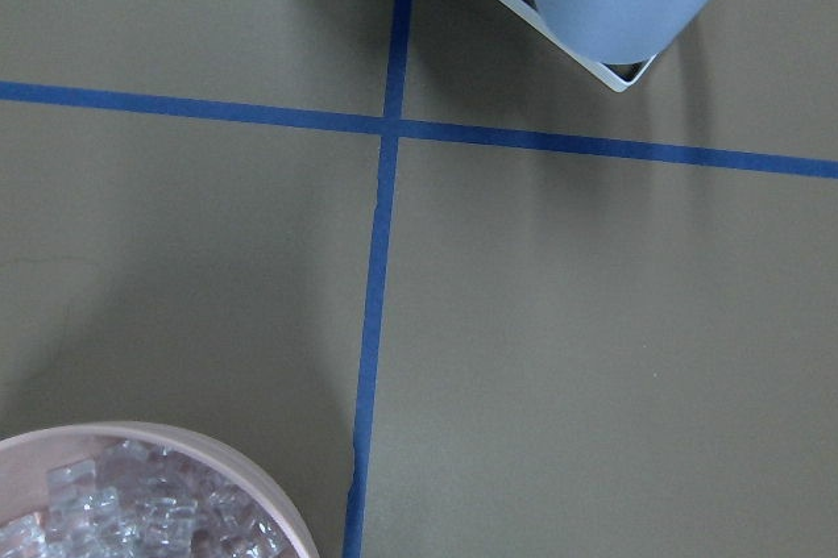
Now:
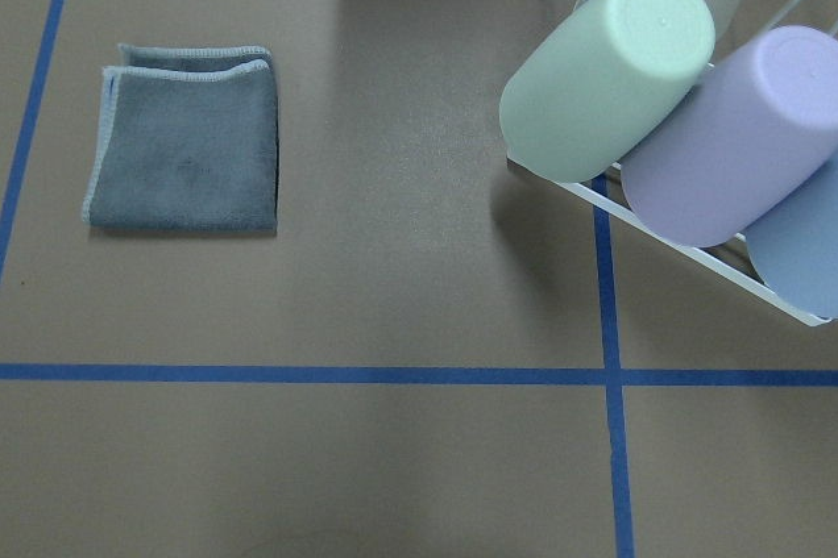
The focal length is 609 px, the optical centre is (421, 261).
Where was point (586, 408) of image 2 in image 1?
[357, 157]
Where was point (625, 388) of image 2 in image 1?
[401, 140]
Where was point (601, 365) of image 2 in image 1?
[380, 113]
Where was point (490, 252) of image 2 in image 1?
out of view
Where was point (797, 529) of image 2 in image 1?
[553, 294]
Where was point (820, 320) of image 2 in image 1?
[620, 81]
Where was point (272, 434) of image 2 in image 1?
[10, 157]
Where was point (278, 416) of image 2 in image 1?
[17, 138]
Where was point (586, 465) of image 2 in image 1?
[348, 215]
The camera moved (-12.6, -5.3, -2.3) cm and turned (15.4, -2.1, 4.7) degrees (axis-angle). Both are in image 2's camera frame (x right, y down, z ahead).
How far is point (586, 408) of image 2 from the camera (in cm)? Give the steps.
Match in image 1: (357, 157)
Lens distortion: small
Without the rotation = (357, 157) rotated by (-15.4, 2.1, -4.7) degrees = (379, 326)
Parallax in x = 379 - 586 = -207 px
Pixels from centre = 379 - 421 = -42 px
Depth = (focal length * move right - pixels from centre * move ahead) / parallax = (609 * (-12.6) - (-42) * (-2.3)) / (-207) = (-7673.4 - 96.6) / (-207) = -7770 / (-207) = 37.5 cm
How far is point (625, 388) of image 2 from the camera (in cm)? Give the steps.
Match in image 1: (401, 140)
Lens distortion: small
Without the rotation = (401, 140) rotated by (-15.4, 2.1, -4.7) degrees = (421, 306)
Parallax in x = 421 - 625 = -204 px
Pixels from centre = 421 - 421 = 0 px
Depth = (focal length * move right - pixels from centre * move ahead) / parallax = (609 * (-12.6) - 0 * (-2.3)) / (-204) = (-7673.4 - 0) / (-204) = -7673.4 / (-204) = 37.6 cm
